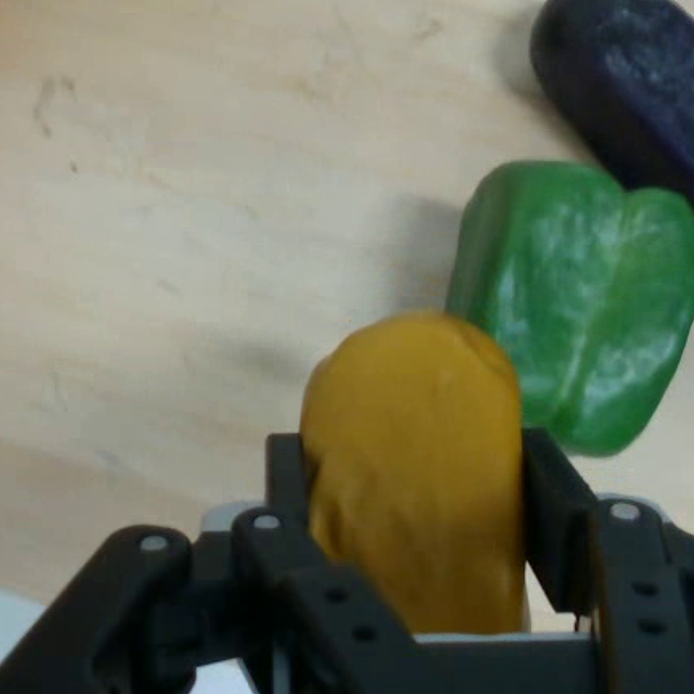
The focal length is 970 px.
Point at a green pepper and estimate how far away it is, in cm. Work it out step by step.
Location: (578, 301)
Opposite edges: (453, 271), (684, 342)
Apparent size = √((684 − 453)² + (342 − 271)²) = 242 px
True size ≈ 6.7 cm
Depth = focal length × true size ÷ apparent size = 970 × 6.7 ÷ 242 = 26.9 cm
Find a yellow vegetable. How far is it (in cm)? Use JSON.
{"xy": [417, 461], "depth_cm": 17.6}
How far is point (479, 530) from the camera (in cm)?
17.0
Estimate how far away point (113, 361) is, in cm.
32.0
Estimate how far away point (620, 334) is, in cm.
26.4
